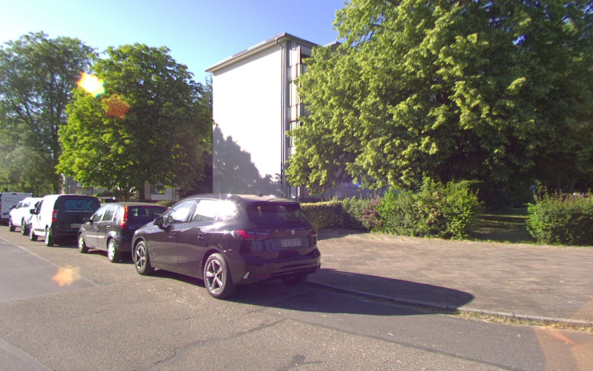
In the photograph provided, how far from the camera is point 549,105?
15983mm

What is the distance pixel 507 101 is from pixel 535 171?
185 inches

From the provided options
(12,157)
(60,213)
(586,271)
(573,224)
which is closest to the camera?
(586,271)

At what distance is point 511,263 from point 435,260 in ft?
5.00

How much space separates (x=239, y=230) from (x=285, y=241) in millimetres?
710

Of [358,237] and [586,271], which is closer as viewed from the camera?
[586,271]

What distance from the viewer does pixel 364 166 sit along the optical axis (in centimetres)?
1486

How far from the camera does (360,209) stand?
15.3 metres

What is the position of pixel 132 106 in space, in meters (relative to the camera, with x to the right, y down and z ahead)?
(-9.50, -4.43, 22.26)

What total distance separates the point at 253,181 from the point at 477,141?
56.8 feet

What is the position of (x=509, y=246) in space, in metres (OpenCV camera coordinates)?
(6.07, 1.70, 11.41)

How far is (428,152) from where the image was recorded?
46.2 feet

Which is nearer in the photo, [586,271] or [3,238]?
[586,271]

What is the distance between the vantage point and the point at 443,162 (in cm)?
1445

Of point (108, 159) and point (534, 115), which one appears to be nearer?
point (534, 115)

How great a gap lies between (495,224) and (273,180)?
1461 centimetres

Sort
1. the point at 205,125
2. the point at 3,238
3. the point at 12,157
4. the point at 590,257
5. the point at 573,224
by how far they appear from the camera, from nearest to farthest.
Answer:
1. the point at 590,257
2. the point at 573,224
3. the point at 3,238
4. the point at 205,125
5. the point at 12,157

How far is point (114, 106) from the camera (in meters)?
22.0

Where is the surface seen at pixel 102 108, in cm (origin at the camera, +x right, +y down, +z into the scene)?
(-1042, -402, 2059)

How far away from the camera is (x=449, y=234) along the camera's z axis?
516 inches

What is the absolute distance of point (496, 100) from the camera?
13.8 m

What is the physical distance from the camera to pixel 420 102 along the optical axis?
14.5m

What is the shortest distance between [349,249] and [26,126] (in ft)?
160
